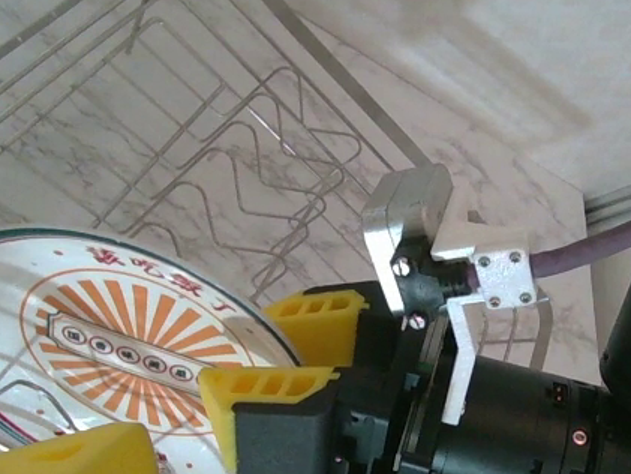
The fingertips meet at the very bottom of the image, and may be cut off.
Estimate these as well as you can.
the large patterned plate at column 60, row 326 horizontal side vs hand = Left.
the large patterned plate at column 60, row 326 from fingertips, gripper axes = Left: 15.2 cm / down: 7.7 cm / forward: 14.6 cm.
